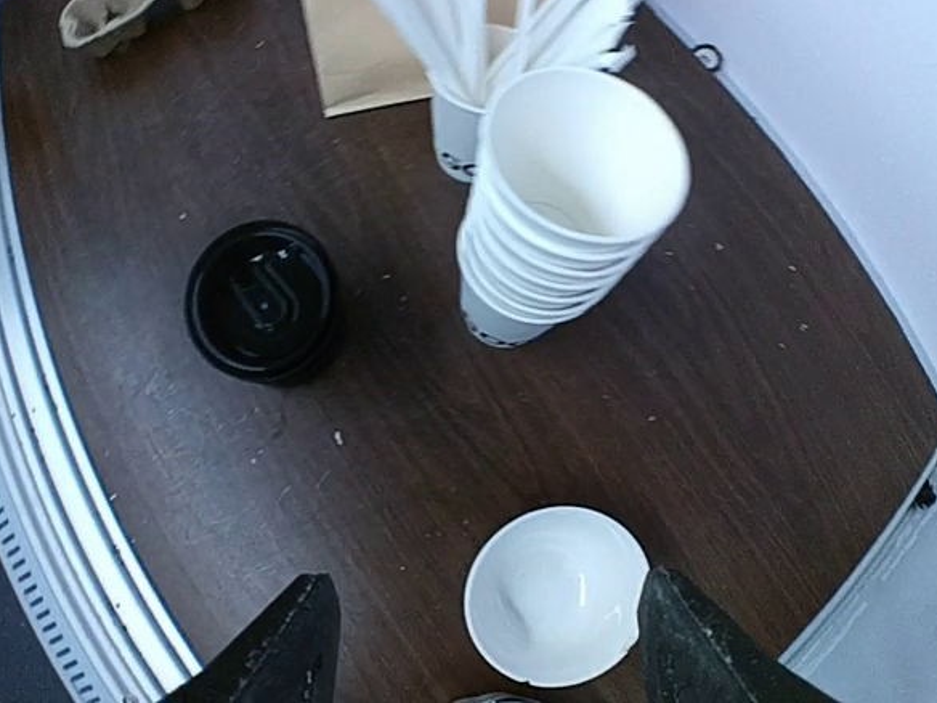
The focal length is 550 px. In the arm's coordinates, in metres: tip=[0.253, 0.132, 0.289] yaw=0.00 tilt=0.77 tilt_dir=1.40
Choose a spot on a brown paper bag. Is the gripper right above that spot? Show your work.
Brown paper bag: at (368, 69)
Where the gripper would land: (424, 528)
Gap right in the picture ≈ -0.058 m
Gap up in the picture ≈ 0.343 m
Picture right, in the arm's axes = (cos(yaw), sin(yaw)) = (cos(0.00), sin(0.00)) = (1.000, 0.000)
Picture up, in the arm's axes = (-sin(yaw), cos(yaw)) = (0.000, 1.000)
Move = gap right × picture right + gap up × picture up = -0.058 × (1.000, 0.000) + 0.343 × (0.000, 1.000) = (-0.058, 0.343) m
Goal = tip + move = (0.253, 0.132) + (-0.058, 0.343) = (0.195, 0.475) m
Length of the move = √((-0.058)² + 0.343²) = 0.348 m
Lined up (within 0.02 m)? 0.348 ≥ 0.02, so no
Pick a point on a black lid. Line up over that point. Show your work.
Black lid: at (260, 297)
Where the gripper would land: (424, 528)
Gap right in the picture ≈ -0.100 m
Gap up in the picture ≈ 0.129 m
Picture right, in the arm's axes = (cos(yaw), sin(yaw)) = (cos(0.00), sin(0.00)) = (1.000, 0.000)
Picture up, in the arm's axes = (-sin(yaw), cos(yaw)) = (0.000, 1.000)
Move = gap right × picture right + gap up × picture up = -0.100 × (1.000, 0.000) + 0.129 × (0.000, 1.000) = (-0.100, 0.129) m
Goal = tip + move = (0.253, 0.132) + (-0.100, 0.129) = (0.153, 0.261) m
Length of the move = √((-0.100)² + 0.129²) = 0.163 m
Lined up to begin with (within 0.02 m)? 0.163 ≥ 0.02, so no
